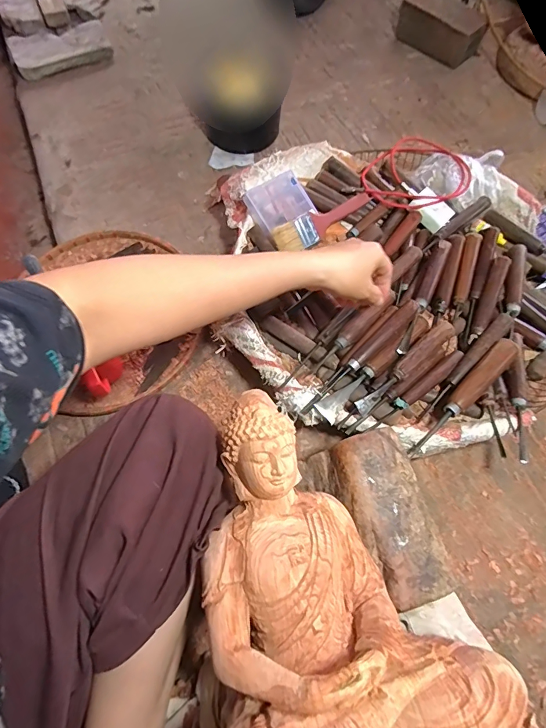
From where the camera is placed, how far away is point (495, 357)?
0.488 metres

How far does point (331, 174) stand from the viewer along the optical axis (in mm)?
646

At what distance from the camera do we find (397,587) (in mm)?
378

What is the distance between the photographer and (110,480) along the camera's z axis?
32.8 cm

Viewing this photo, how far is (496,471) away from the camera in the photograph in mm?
516

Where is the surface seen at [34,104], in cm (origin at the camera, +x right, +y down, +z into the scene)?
(-50.6, -54.9, 85.4)

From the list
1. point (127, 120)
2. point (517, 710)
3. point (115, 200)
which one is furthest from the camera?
point (127, 120)

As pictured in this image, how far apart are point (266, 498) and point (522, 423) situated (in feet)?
1.077

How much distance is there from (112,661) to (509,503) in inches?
18.03

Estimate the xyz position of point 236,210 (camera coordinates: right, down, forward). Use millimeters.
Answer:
(-58, -241, 637)

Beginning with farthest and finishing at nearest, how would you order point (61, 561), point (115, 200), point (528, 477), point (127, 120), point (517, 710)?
point (127, 120), point (115, 200), point (528, 477), point (61, 561), point (517, 710)

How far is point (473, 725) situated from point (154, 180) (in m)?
0.818

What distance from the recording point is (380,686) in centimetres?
27.1

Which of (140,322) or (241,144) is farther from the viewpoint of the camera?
(241,144)

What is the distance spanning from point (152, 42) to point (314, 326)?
837 mm

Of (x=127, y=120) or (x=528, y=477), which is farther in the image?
(x=127, y=120)

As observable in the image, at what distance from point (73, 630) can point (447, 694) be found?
27.6 cm

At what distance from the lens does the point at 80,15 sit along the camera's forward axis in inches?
38.71

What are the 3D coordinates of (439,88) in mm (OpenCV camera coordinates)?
(358, -594, 878)

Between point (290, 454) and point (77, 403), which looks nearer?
point (290, 454)

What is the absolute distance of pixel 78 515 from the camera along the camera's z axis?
1.066 ft

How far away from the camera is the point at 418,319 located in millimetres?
518

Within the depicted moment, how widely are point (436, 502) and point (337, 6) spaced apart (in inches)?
47.24
